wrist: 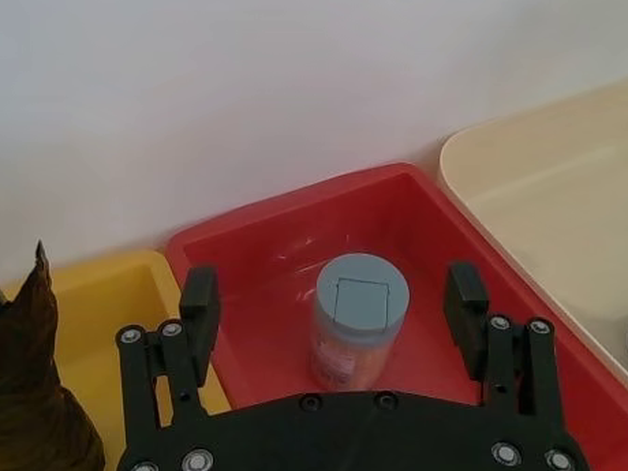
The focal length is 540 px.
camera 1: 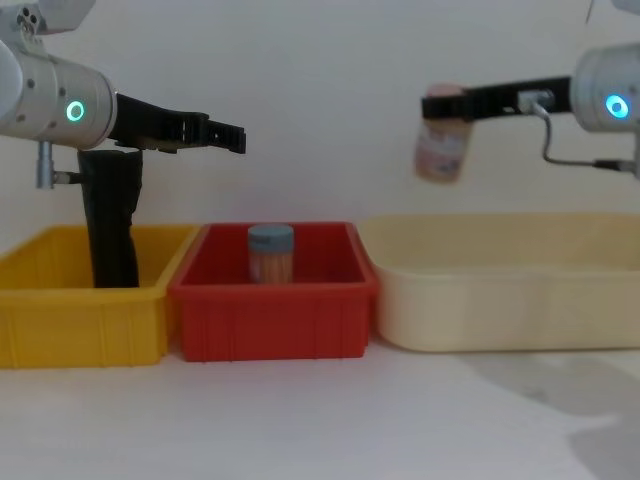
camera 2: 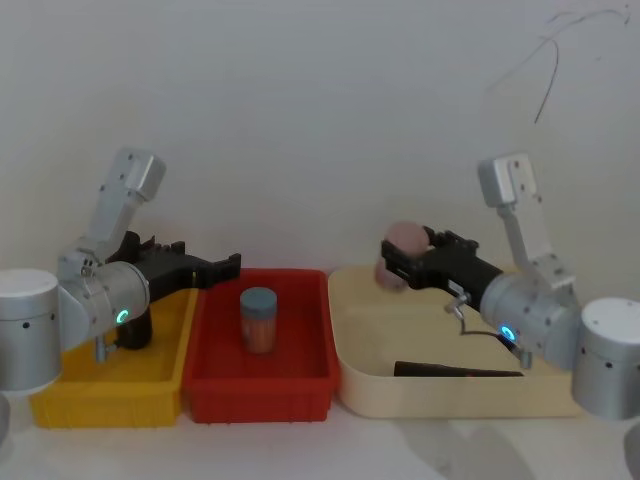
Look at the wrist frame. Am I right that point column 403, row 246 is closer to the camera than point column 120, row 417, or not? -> no
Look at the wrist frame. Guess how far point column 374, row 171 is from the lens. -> ~37.3 cm
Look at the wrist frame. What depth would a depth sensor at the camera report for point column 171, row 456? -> ~10.3 cm
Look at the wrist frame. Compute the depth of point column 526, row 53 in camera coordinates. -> ~37.2 cm
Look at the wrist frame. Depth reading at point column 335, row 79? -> ~30.9 cm
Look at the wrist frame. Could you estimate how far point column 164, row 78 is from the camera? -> ~25.9 cm
